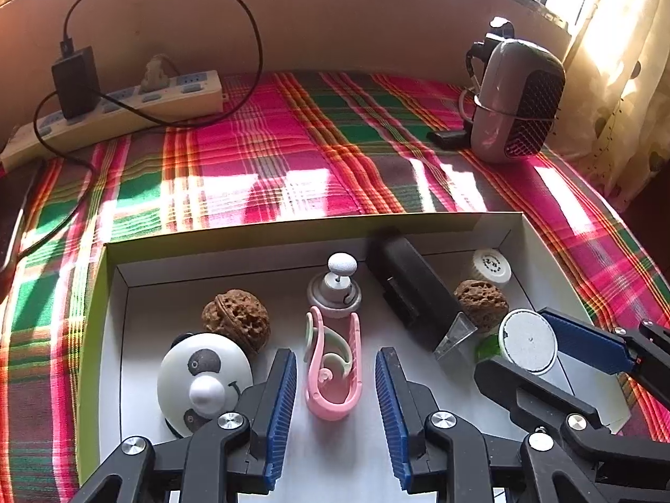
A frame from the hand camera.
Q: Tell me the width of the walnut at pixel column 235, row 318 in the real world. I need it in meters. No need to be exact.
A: 0.03 meters
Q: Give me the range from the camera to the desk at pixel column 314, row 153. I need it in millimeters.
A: 250 millimeters
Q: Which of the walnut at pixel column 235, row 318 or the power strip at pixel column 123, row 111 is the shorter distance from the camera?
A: the walnut
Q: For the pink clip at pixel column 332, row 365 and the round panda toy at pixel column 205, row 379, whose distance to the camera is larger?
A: the pink clip
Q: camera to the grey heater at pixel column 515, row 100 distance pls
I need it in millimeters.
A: 225 millimeters
